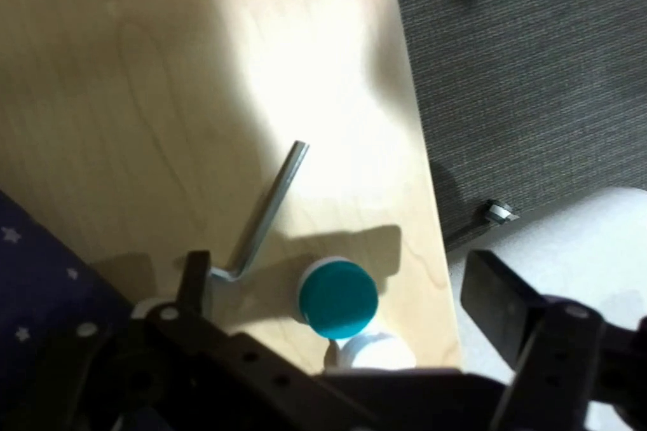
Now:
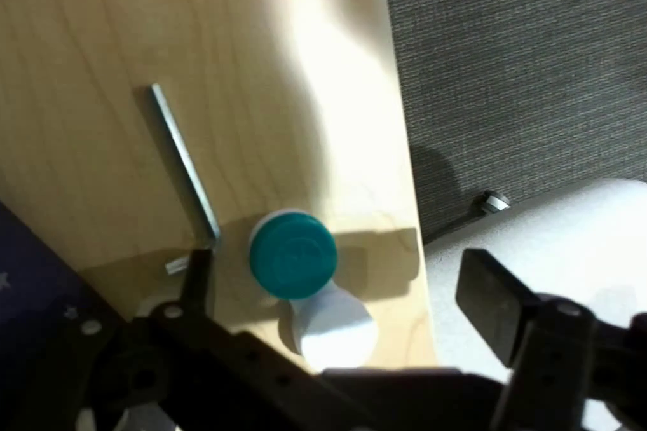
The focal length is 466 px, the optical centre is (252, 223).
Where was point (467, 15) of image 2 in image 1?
[460, 31]
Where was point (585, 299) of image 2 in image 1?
[593, 302]
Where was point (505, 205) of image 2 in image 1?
[508, 212]
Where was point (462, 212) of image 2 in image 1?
[466, 221]
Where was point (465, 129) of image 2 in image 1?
[465, 141]
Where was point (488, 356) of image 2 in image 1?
[503, 366]
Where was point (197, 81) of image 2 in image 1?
[251, 149]
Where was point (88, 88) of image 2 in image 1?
[157, 162]
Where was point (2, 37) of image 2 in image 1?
[85, 123]
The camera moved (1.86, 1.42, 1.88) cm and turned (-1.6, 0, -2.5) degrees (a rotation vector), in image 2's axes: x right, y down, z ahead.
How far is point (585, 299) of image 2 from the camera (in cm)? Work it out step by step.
In image 1: (593, 302)
Lens distortion: small
Corrected for the turn = (593, 302) rotated by (1.6, 0, 2.5) degrees = (588, 303)
Parallax in y = 303 − 299 = 4 px, too small to triangulate
Estimated depth ≈ 59.3 cm
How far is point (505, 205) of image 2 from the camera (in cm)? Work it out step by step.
In image 1: (508, 212)
Lens distortion: small
Corrected for the turn = (508, 212) rotated by (1.6, 0, 2.5) degrees = (509, 210)
Parallax in y = 210 − 205 = 5 px, too small to triangulate
Estimated depth ≈ 107.7 cm
